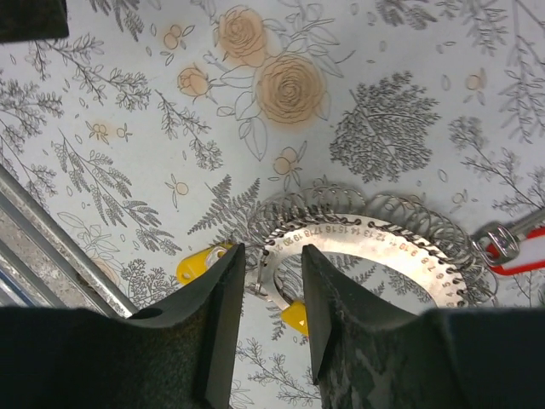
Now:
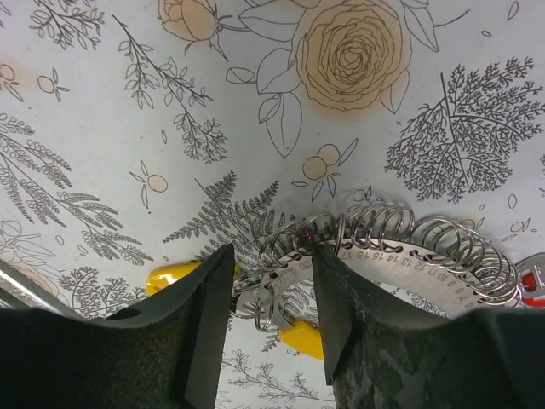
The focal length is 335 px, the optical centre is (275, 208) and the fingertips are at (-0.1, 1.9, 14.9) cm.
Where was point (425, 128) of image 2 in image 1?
[351, 127]
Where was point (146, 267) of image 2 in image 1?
[177, 256]
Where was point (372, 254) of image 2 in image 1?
[338, 228]
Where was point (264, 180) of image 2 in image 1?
[249, 178]
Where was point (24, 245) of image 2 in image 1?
[101, 244]
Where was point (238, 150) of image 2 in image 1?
[229, 159]
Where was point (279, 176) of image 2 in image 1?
[259, 175]
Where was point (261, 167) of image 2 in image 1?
[246, 169]
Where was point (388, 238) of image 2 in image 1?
[348, 212]
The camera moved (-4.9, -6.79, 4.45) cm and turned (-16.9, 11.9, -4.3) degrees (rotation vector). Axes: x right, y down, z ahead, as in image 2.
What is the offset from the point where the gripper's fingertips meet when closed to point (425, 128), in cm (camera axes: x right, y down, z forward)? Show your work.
In image 1: (351, 127)
Lens distortion: small
With the camera's turn undone = (351, 127) rotated by (16.9, -11.9, 4.3) degrees = (295, 19)
Shift in x = 295 - 425 = -130 px
Pixels from centre = 295 - 275 = 20 px
Depth = (focal length × move right - pixels from centre × move ahead) / shift = (335 × (-4.9) - 20 × 4.45) / (-130) = (-1641.5 - 89) / (-130) = -1730.5 / (-130) = 13.3 cm
Right of the camera = (x - centre x) × depth / focal length = (425 - 275) × 13.3 / 335 = 6.0 cm
Down from the camera = (y - centre y) × depth / focal length = (128 - 208) × 13.3 / 335 = -3.2 cm
From the fingertips = (right, down, depth) - fingertips = (6.0, -3.2, 13.3) - (-0.1, 1.9, 14.9) = (6.1, -5.1, -1.6) cm
Between the fingers? no
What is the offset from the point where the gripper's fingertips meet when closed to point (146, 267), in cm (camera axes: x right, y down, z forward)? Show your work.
In image 1: (177, 256)
Lens distortion: small
With the camera's turn undone = (177, 256) rotated by (16.9, -11.9, 4.3) degrees = (94, 145)
Shift in y = 145 - 267 = -122 px
Pixels from centre = 145 - 208 = -63 px
Depth = (focal length × move down - pixels from centre × move ahead) / shift = (335 × (-6.79) - (-63) × 4.45) / (-122) = (-2274.65 - (-280.35)) / (-122) = -1994.3 / (-122) = 16.3 cm
Right of the camera = (x - centre x) × depth / focal length = (146 - 275) × 16.3 / 335 = -6.3 cm
Down from the camera = (y - centre y) × depth / focal length = (267 - 208) × 16.3 / 335 = 2.9 cm
From the fingertips = (right, down, depth) - fingertips = (-6.3, 2.9, 16.3) - (-0.1, 1.9, 14.9) = (-6.2, 1.0, 1.4) cm
Between the fingers? no
